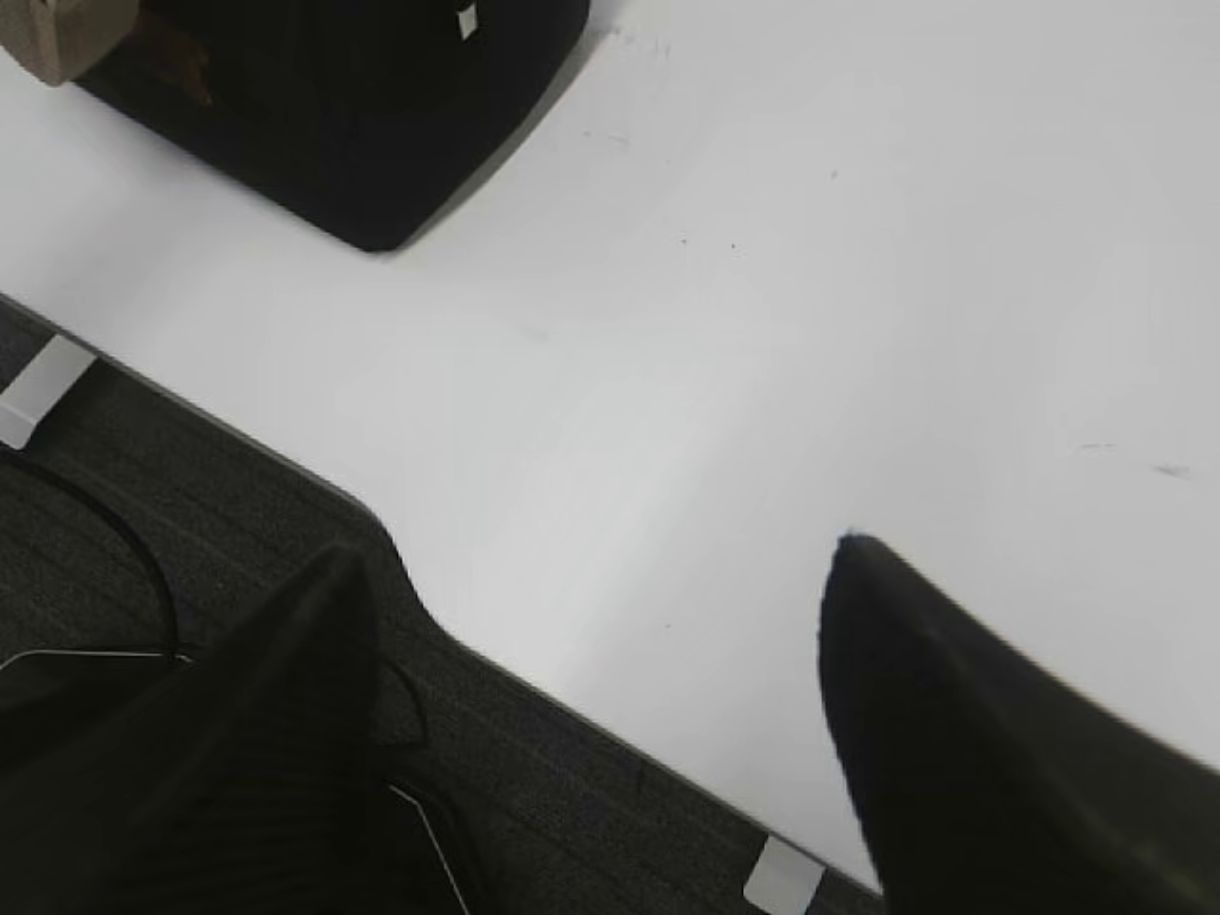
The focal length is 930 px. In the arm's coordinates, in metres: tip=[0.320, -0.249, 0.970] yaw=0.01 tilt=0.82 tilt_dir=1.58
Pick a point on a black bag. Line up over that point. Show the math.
Black bag: at (361, 98)
Going straight down, the gripper lands at: (595, 736)
Error right in the image ~ -0.080 m
Error up in the image ~ 0.207 m
Image right, in the arm's axes = (cos(yaw), sin(yaw)) = (cos(0.01), sin(0.01)) = (1.000, 0.010)
Image up, in the arm's axes = (-sin(yaw), cos(yaw)) = (-0.010, 1.000)
Move = error right * image right + error up * image up = -0.080 * (1.000, 0.010) + 0.207 * (-0.010, 1.000) = (-0.082, 0.206) m
Target = tip + move = (0.320, -0.249) + (-0.082, 0.206) = (0.238, -0.043) m
Distance to move = sqrt((-0.082)**2 + 0.206**2) = 0.222 m
Lined up before moving (within 0.02 m)? 0.222 >= 0.02, so no
